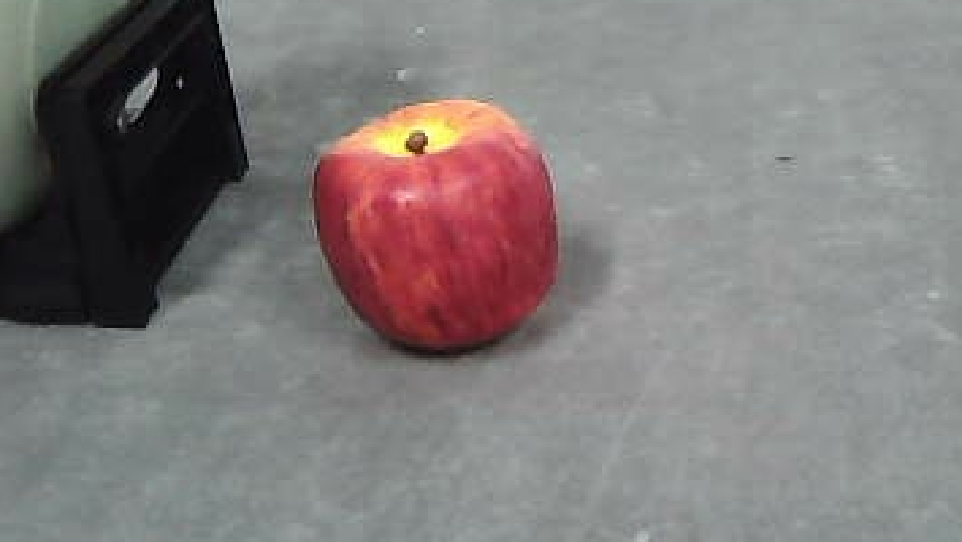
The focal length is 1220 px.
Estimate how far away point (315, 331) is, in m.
0.391
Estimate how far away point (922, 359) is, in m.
0.375
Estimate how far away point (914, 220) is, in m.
0.448
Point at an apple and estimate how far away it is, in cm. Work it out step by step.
Location: (434, 201)
Edge pixels: (401, 109), (479, 343)
Span in the image = √((479 − 401)² + (343 − 109)²) = 247 px
Actual span ≈ 7.6 cm
Distance = focal length × actual span ÷ span in the image = 1220 × 7.6 ÷ 247 = 37.5 cm
